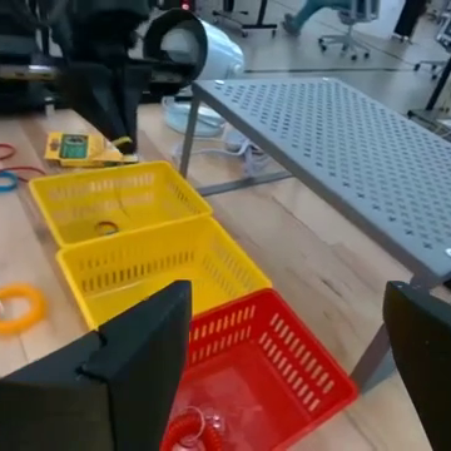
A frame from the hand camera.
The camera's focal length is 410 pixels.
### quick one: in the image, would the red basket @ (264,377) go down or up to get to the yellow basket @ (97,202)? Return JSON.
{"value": "up"}

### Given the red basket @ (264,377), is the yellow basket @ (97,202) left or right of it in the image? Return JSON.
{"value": "left"}

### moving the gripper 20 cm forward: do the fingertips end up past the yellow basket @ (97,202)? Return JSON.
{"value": false}

